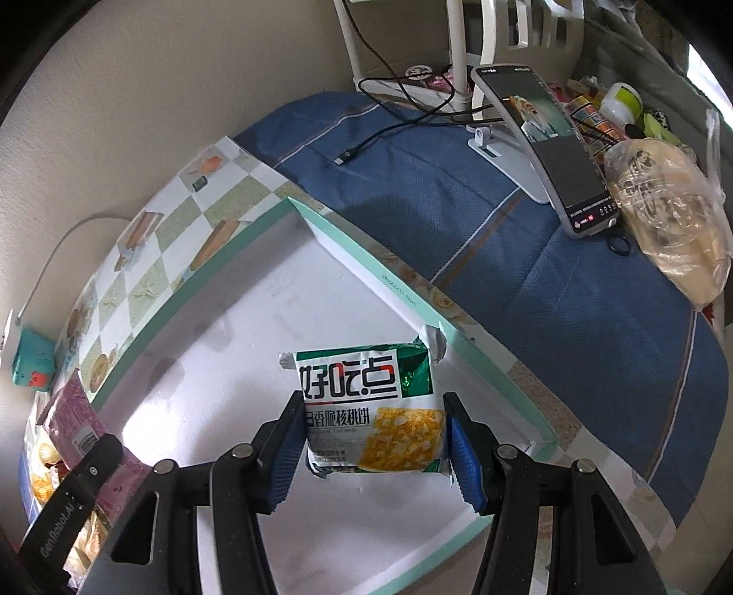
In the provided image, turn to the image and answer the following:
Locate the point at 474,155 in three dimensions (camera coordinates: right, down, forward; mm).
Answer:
(99, -161, 223)

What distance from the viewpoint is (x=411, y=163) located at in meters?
0.227

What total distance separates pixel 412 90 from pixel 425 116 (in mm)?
102

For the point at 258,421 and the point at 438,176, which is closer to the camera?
the point at 258,421

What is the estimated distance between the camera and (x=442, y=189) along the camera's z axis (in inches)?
8.16

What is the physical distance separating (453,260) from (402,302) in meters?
0.052

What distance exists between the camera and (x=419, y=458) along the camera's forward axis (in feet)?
0.302

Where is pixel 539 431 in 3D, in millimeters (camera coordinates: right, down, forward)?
(81, 53, 112)

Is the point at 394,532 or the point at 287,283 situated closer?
the point at 394,532

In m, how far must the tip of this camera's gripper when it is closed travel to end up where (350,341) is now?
0.047

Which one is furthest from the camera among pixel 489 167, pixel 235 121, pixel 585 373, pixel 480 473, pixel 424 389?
pixel 235 121

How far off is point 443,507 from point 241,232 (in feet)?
0.717

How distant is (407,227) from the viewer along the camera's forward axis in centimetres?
19.6

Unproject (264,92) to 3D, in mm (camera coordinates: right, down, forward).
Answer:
(-166, -358, 305)

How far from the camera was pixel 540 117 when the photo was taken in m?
0.148

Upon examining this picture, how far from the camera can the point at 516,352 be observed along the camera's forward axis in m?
0.149

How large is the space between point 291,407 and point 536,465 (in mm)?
86

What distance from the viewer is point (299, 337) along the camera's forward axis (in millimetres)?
173

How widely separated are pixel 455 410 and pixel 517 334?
84 mm

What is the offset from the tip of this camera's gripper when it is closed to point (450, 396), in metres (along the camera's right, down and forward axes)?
(0.031, -0.007, -0.022)

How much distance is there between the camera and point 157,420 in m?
0.164

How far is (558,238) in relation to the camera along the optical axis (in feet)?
0.571

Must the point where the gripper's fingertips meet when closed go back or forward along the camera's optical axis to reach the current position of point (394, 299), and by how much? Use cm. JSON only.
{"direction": "forward", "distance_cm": 3.5}

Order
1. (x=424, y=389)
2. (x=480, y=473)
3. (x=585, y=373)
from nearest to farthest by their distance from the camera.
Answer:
1. (x=480, y=473)
2. (x=424, y=389)
3. (x=585, y=373)

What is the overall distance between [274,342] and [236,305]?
48mm

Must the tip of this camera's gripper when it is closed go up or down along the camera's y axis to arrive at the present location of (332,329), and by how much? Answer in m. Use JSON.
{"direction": "up", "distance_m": 0.032}

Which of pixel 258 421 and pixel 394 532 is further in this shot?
pixel 258 421
